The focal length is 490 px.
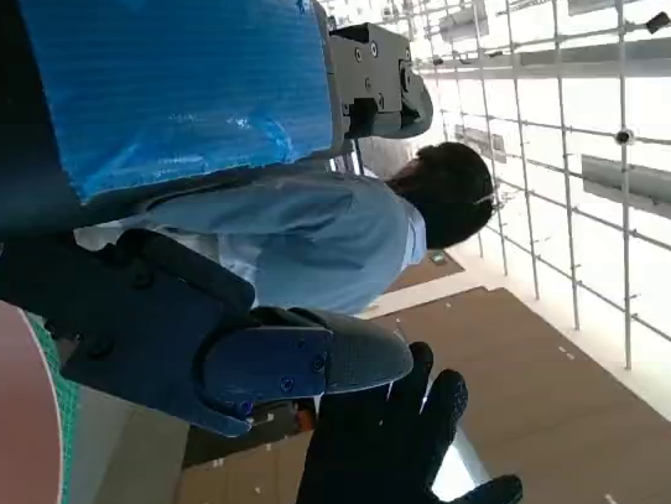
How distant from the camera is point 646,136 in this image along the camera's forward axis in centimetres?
277.7

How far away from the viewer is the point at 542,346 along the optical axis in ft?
10.452

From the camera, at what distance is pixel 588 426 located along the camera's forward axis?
2.510 meters

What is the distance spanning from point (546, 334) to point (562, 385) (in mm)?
534

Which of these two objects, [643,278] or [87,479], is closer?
[87,479]

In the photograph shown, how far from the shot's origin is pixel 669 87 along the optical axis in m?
2.532

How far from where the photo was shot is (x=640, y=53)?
8.460ft

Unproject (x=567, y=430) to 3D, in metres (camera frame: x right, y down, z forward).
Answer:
(1.216, 0.934, 2.519)

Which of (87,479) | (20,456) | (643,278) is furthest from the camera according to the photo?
(643,278)

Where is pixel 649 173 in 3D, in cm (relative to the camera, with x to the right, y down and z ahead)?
(188.1, -46.7, 285.1)

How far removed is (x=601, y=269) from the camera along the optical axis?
3.511 m

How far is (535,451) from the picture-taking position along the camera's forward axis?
96.05 inches

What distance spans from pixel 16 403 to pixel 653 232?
345.4 centimetres

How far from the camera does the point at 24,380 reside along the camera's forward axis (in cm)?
29.7

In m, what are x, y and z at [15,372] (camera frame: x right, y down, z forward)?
(-0.194, 0.073, 0.295)

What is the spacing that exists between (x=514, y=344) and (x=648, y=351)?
83.7 centimetres

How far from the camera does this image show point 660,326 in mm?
3114

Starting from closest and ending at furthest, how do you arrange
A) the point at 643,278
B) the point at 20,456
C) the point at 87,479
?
the point at 20,456
the point at 87,479
the point at 643,278

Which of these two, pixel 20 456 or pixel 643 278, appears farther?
pixel 643 278

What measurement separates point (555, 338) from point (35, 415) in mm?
3405

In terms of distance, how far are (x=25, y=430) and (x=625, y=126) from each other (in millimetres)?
3347

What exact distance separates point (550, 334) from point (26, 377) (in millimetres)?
3450
